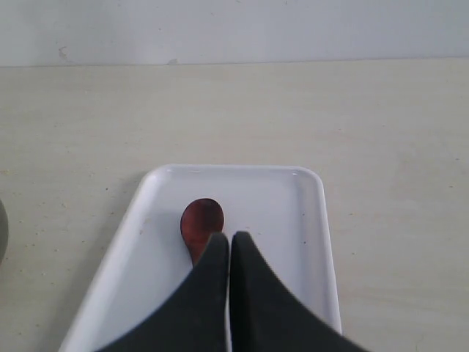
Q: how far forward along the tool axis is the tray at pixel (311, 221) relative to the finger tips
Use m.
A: 0.21
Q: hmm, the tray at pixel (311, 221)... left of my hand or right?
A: right
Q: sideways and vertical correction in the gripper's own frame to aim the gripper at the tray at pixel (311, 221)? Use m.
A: right by 0.08 / down by 0.11
